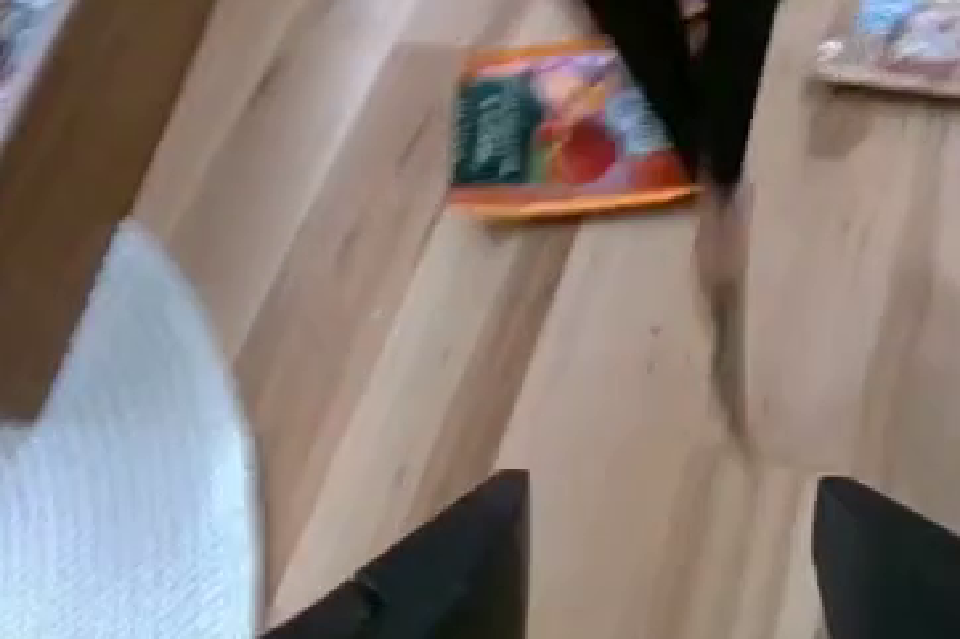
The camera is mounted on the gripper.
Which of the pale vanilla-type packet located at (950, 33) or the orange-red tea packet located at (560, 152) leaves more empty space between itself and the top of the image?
The orange-red tea packet
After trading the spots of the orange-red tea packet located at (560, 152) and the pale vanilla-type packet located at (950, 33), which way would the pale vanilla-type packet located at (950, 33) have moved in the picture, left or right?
Left
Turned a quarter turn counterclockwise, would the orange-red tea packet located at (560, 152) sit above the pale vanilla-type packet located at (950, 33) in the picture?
No
